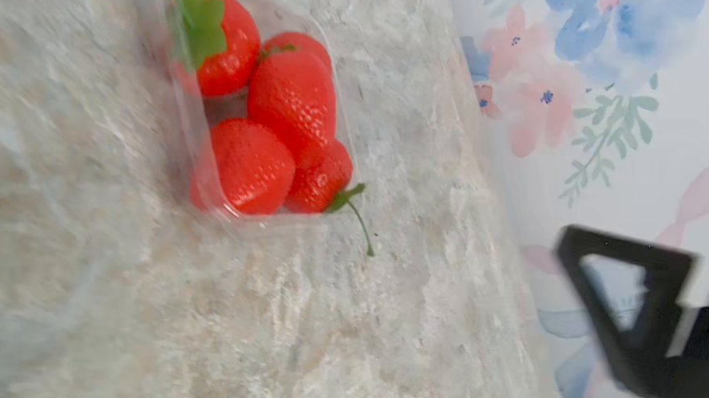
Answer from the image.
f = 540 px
**Question:** Could a parallel gripper set to 7 cm close around the strawberry seen at column 255, row 169? Answer in JSON.
**Answer:** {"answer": true}

**Question:** Depth estimate for the strawberry seen at column 255, row 169, please. (in cm) Answer in JSON.
**Answer:** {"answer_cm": 20.2}

